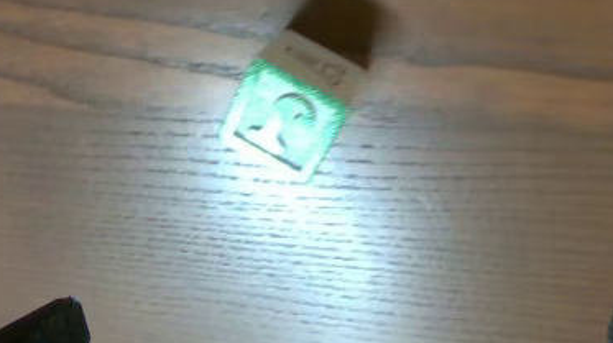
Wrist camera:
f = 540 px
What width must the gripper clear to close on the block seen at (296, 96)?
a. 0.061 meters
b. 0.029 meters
b. 0.029 meters
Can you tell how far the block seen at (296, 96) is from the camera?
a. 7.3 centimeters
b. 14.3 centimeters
b. 14.3 centimeters
